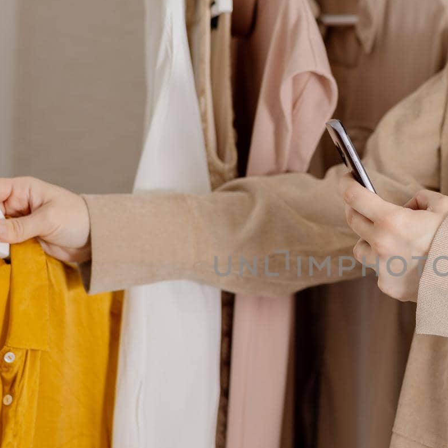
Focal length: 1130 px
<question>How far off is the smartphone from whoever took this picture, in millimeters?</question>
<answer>about 959 millimetres</answer>
